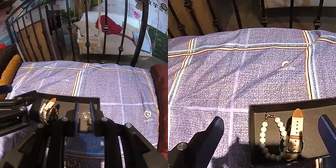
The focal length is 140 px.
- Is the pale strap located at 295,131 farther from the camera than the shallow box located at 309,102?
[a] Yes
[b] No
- b
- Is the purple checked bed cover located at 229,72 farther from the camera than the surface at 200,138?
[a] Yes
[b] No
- a
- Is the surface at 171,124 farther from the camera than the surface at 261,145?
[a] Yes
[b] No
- a
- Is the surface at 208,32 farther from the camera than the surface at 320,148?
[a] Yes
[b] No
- a
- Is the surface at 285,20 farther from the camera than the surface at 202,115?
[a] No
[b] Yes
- b
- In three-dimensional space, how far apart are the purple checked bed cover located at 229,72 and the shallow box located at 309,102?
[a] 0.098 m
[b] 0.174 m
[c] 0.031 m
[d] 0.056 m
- b
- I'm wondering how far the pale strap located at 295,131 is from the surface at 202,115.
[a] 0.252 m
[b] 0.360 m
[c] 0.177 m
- c
